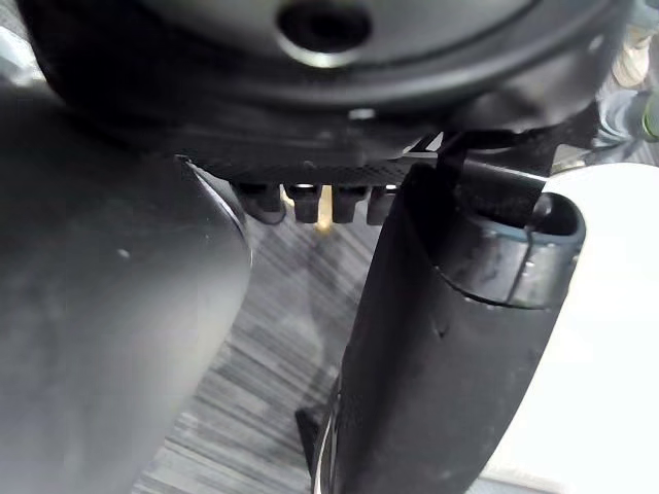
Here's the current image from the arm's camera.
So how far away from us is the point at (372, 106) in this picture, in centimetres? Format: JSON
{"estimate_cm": 4.7}
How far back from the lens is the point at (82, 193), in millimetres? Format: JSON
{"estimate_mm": 60}
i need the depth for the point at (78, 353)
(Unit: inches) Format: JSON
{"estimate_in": 2.6}
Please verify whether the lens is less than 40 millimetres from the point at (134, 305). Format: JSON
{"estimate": false}
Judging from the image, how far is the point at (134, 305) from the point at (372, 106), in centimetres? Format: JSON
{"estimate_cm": 6.5}
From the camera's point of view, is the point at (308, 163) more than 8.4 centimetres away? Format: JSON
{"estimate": false}
